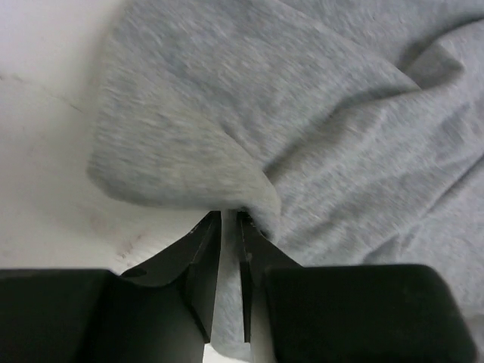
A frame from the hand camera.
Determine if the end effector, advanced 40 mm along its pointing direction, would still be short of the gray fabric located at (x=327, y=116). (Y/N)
Y
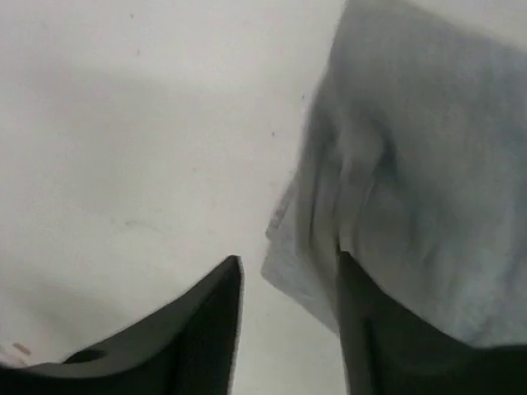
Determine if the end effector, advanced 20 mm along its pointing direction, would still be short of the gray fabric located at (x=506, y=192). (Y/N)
Y
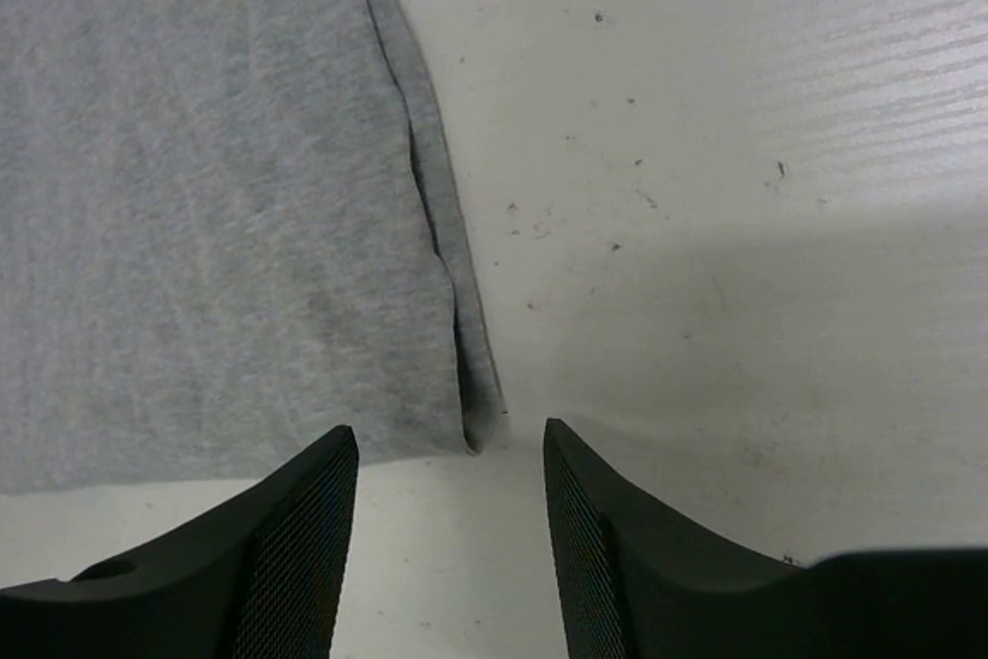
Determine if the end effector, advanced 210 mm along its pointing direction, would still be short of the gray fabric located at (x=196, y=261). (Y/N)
N
